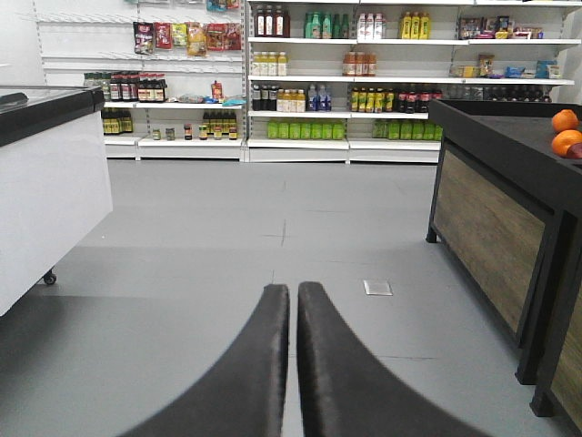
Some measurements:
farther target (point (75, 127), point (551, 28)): Point (551, 28)
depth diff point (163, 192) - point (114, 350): 1.57 metres
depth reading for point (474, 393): 1.38 metres
